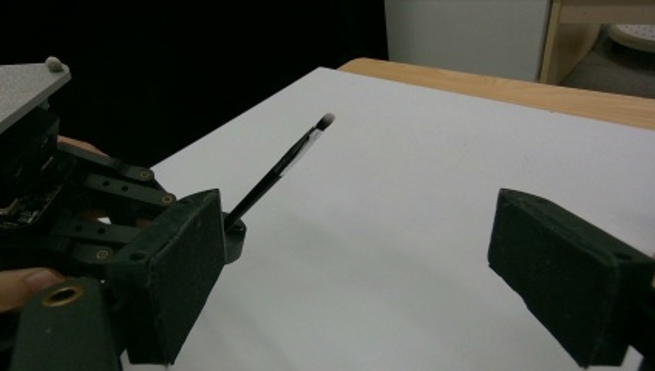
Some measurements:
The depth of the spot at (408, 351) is 223 mm.
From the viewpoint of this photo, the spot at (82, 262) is 157 mm away.
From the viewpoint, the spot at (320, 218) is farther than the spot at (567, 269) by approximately 268 mm.
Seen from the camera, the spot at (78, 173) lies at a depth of 180 mm.
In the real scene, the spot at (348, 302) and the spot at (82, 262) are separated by 177 mm, point to point.
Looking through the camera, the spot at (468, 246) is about 273 mm away.
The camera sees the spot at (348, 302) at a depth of 262 mm.
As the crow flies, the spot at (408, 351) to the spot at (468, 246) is 100 mm.
